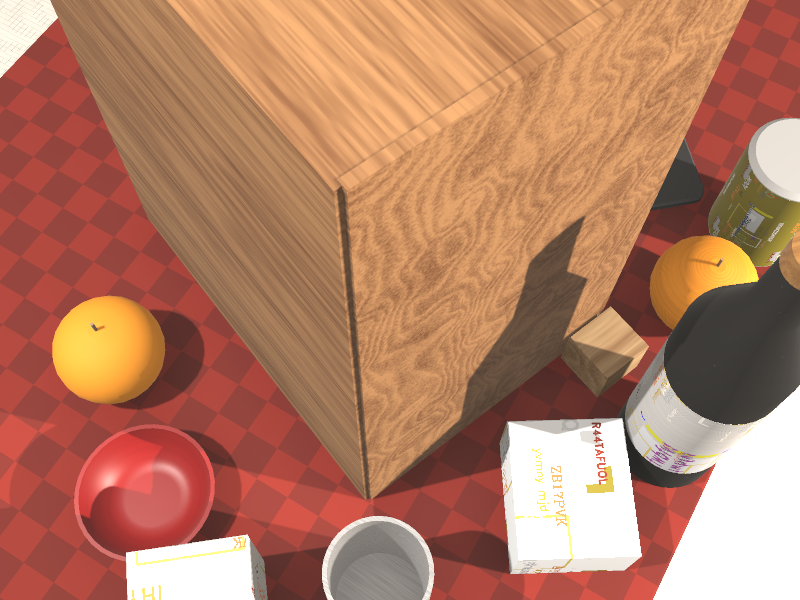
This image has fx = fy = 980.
The z-distance from the camera to the spot at 419,438 is 26.3 in.
The z-distance from the camera to the box located at 568,496 is 26.1 in.
The z-distance from the camera to the can located at 762,194 is 28.2 in.
The z-distance from the camera to the spot at 104,487 is 27.8 in.
The z-distance from the camera to the spot at 50,99 is 34.1 in.
